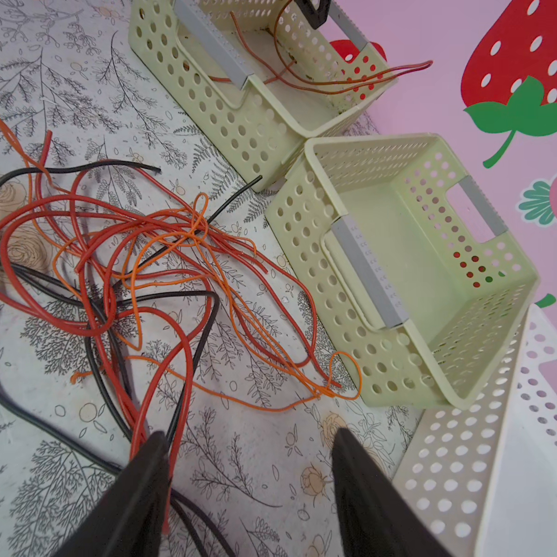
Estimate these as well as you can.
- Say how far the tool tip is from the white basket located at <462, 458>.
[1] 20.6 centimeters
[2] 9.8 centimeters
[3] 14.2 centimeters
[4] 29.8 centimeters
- [1] 20.6 centimeters
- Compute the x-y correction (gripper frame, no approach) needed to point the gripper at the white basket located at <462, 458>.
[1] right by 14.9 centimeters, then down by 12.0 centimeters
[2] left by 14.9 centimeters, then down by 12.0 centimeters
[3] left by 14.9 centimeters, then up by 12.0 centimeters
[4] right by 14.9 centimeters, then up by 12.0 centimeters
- [1] right by 14.9 centimeters, then down by 12.0 centimeters
